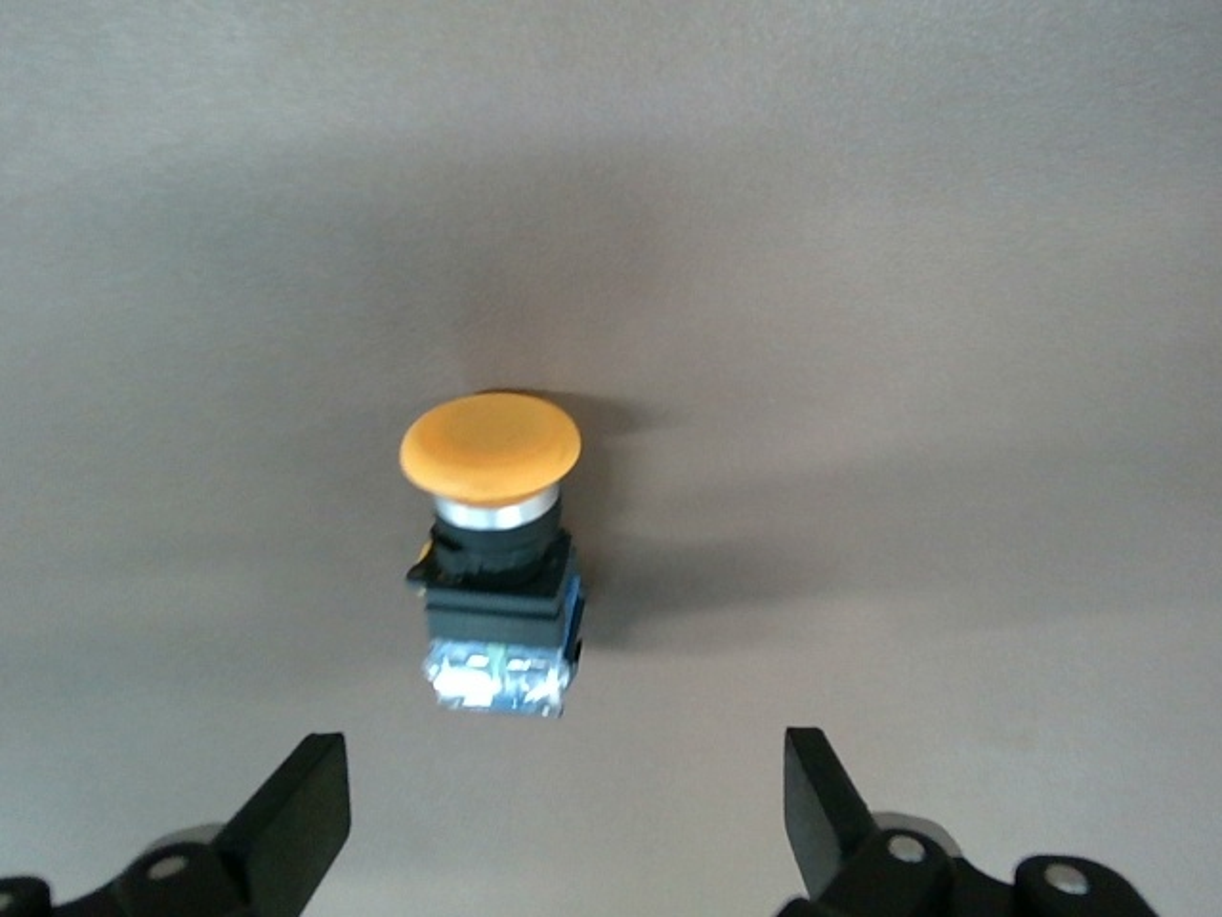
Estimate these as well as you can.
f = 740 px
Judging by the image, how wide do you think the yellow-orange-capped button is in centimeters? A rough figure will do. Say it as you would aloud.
Four centimetres
